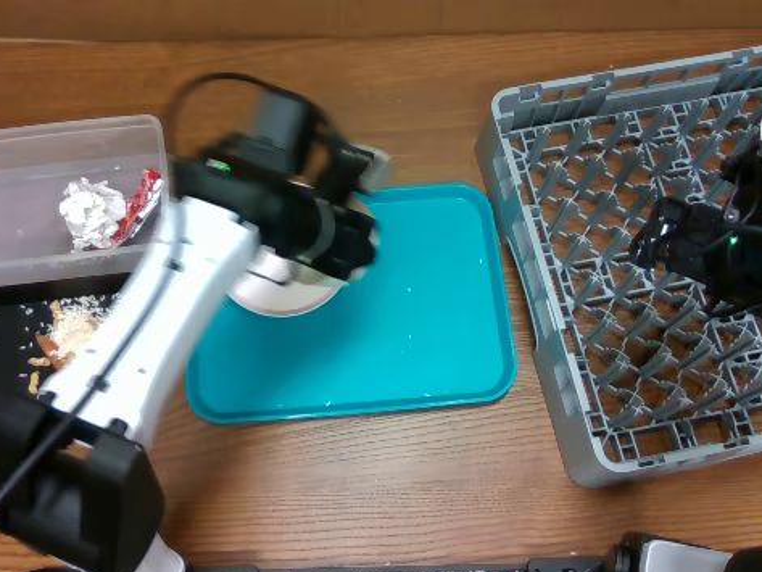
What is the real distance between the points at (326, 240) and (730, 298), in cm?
36.6
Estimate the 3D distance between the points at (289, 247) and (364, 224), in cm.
7.4
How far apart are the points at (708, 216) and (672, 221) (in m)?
0.030
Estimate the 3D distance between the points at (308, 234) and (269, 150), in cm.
9.2
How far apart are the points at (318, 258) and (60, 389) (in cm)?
30.8
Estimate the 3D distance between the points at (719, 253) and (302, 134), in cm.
36.6
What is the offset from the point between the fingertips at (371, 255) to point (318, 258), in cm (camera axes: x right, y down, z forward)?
-5.3, 0.7, -9.0
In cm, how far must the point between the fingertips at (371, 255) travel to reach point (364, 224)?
11.1
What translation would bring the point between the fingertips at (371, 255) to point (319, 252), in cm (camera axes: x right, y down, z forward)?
-5.1, 0.2, -10.1
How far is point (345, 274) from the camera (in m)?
0.678
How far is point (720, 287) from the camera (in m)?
0.646
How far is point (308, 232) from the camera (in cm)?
65.6
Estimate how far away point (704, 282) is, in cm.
64.5
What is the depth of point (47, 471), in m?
0.467
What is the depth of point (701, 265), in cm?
64.5
